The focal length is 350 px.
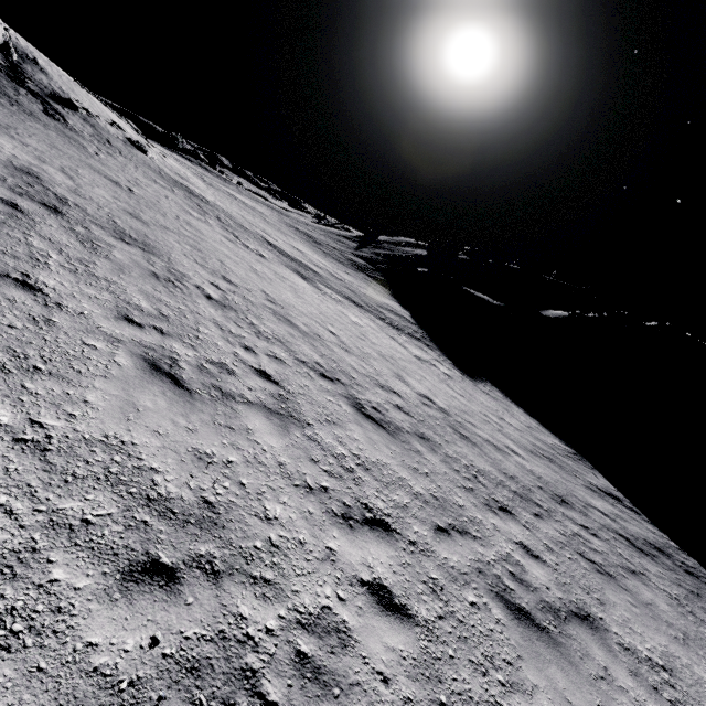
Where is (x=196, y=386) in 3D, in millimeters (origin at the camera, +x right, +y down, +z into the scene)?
(-2256, 486, 5102)

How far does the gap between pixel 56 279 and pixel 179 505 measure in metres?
4.41

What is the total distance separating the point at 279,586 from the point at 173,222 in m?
13.4

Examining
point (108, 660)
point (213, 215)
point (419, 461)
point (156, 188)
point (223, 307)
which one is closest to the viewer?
point (108, 660)

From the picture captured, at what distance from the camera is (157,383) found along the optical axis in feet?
15.3

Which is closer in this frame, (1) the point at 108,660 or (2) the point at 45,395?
(1) the point at 108,660

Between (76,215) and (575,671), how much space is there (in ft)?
40.2

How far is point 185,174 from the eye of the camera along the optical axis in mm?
27734

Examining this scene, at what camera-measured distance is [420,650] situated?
11.3 feet

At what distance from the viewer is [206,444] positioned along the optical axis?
4.22 m

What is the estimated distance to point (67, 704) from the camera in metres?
1.93

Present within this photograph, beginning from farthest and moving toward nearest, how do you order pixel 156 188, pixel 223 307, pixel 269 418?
pixel 156 188 > pixel 223 307 > pixel 269 418

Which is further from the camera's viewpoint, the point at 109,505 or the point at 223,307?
the point at 223,307

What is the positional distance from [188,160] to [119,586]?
76.6 m

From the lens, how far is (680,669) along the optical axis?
5.89 meters

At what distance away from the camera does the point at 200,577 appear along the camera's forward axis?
9.46 feet

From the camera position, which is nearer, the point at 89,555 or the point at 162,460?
the point at 89,555

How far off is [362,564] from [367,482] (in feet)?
5.09

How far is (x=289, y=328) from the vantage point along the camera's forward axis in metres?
9.98

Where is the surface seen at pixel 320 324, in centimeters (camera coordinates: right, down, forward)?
(-113, -98, 1225)

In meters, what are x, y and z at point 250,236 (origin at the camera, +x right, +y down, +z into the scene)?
(-6.15, -7.01, 21.27)

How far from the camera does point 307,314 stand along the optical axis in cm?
1239

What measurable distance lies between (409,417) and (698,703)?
21.4ft
